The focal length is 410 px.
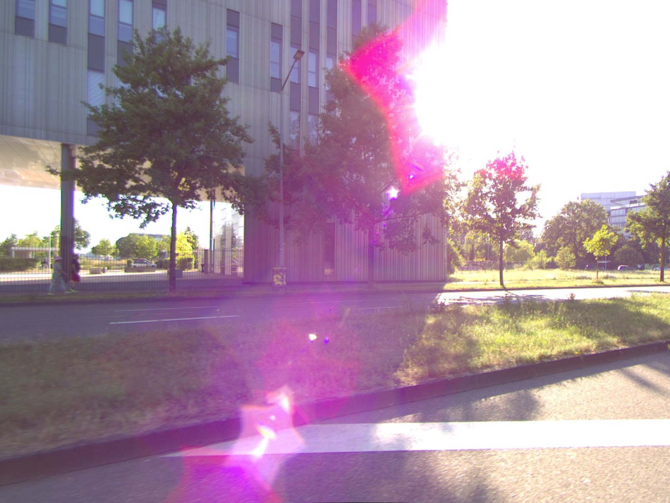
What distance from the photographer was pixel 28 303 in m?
14.1

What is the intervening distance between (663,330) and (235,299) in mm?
12888

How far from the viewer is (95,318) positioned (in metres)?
10.3

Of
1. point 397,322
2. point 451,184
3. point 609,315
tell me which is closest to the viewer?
point 397,322

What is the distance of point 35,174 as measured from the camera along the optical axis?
31.1 m

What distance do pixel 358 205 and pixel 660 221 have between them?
98.2 feet

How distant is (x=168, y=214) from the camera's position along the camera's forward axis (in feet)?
58.4

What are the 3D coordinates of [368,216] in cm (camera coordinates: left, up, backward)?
(-177, 175, -2164)

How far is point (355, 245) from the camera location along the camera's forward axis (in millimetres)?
29490

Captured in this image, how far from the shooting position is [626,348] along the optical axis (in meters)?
6.11

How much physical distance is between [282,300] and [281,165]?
6.87 m

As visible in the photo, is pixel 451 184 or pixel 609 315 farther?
pixel 451 184

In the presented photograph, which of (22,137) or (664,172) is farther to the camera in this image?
(664,172)

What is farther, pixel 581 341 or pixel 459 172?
pixel 459 172

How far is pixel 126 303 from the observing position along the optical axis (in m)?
14.2

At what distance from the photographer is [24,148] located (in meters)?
23.8

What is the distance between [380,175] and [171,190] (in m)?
11.2

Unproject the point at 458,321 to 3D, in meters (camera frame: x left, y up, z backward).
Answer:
(-2.40, -1.31, -7.85)

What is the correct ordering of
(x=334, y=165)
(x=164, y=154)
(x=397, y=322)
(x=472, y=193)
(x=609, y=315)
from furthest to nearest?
1. (x=472, y=193)
2. (x=334, y=165)
3. (x=164, y=154)
4. (x=609, y=315)
5. (x=397, y=322)

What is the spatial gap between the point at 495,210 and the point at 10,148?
92.3 ft

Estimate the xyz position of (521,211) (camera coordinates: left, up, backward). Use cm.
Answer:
(-1208, 253, -2592)

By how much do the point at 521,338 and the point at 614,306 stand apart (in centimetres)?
613

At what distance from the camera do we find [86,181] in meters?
16.1
